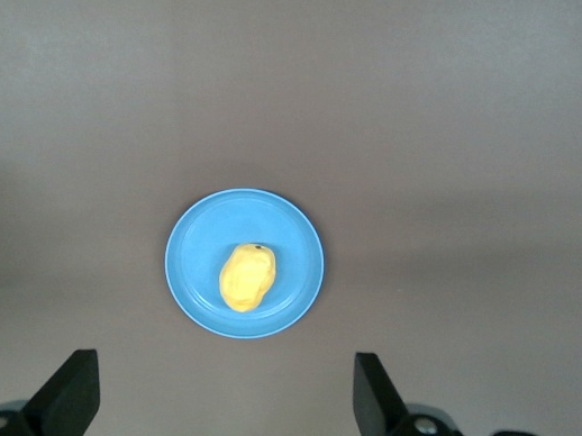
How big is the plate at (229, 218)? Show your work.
True size ≈ 20.1 cm
Opposite edges: (165, 263), (324, 263)
Size in the image = 324 − 165 = 159 px
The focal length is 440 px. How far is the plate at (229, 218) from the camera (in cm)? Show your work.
Depth = focal length × true size / size in the image = 440 × 20.1 / 159 = 55.6 cm
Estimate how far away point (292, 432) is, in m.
0.616
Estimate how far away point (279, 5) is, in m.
0.496
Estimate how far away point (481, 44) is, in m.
0.500
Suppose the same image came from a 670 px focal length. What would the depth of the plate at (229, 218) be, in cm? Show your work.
Depth = focal length × true size / size in the image = 670 × 20.1 / 159 = 84.7 cm
